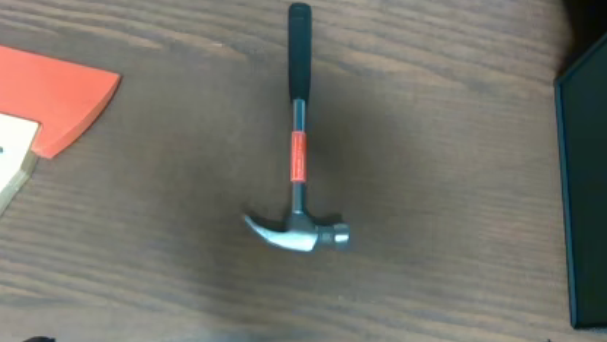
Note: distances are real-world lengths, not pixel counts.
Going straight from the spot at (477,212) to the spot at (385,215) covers 2.5 inches.
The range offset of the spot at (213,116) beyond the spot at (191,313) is 1.9 inches.
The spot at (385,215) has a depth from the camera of 12.2 inches.
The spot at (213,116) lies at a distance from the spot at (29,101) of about 4.7 inches.
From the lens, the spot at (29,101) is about 12.1 inches away.
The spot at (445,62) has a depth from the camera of 14.0 inches.
